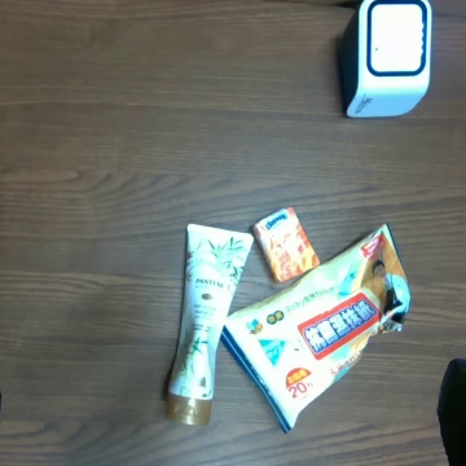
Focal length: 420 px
Query: The orange box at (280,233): left or right of the hand? Answer in JSON.
Result: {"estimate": "right"}
Query: Along the direction of approach, how far does the orange box lie ahead of the tips? Use mm. Answer in JSON.
Result: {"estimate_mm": 364}
Query: how far forward must the claw go to be level with the white Pantene tube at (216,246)
Use mm. Answer in JSON.
Result: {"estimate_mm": 355}
Query: If I wanted my jaws lined up with the white Pantene tube, how far would I slide sideways? Use mm. Answer in JSON. Use signs: + is right.
Result: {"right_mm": 6}
